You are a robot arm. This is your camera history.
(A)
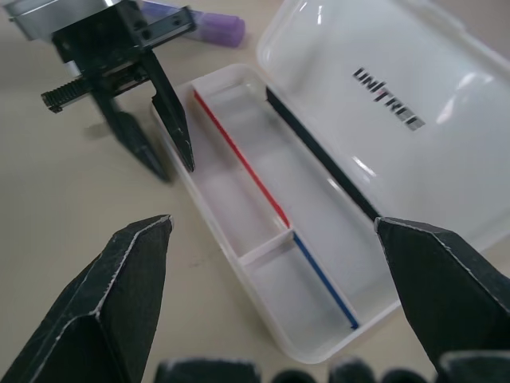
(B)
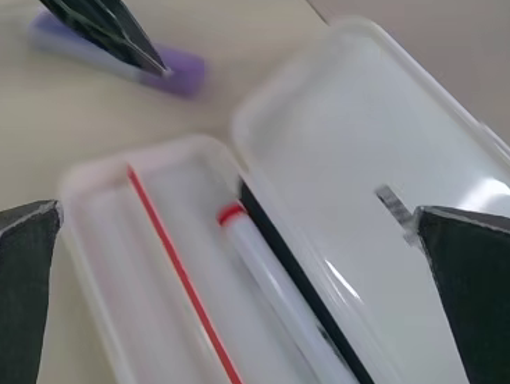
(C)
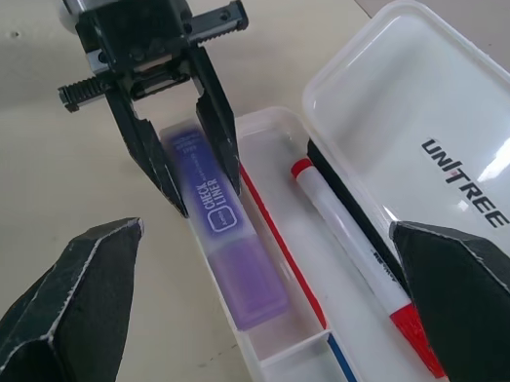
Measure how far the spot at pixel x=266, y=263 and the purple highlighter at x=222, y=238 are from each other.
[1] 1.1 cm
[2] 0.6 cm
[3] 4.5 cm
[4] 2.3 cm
[4] 2.3 cm
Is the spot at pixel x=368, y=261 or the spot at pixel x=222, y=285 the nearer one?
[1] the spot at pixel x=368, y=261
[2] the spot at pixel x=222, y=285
[2] the spot at pixel x=222, y=285
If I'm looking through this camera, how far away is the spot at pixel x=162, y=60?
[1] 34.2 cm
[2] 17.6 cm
[2] 17.6 cm
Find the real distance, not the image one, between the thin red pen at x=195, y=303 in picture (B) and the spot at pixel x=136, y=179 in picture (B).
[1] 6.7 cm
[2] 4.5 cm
[1] 6.7 cm
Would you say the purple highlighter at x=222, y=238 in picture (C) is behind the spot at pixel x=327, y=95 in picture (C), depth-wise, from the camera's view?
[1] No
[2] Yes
[1] No
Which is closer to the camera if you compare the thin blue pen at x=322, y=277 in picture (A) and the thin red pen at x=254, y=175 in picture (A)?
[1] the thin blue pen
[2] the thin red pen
[1] the thin blue pen
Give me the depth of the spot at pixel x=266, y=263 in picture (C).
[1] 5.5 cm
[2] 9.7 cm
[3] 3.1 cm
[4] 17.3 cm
[4] 17.3 cm
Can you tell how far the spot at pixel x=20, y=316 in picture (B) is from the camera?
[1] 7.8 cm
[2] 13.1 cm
[1] 7.8 cm
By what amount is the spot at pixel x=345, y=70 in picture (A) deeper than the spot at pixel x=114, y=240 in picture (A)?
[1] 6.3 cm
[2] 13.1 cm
[2] 13.1 cm
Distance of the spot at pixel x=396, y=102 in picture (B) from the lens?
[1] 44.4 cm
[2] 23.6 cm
[2] 23.6 cm
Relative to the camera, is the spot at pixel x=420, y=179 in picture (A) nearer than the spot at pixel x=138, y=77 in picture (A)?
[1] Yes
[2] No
[1] Yes
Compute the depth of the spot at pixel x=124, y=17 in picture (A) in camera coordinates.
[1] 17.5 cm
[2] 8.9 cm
[1] 17.5 cm
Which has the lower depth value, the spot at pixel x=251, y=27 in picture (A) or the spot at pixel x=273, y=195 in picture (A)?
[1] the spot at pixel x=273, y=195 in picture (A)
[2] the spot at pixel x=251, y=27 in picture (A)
[1] the spot at pixel x=273, y=195 in picture (A)
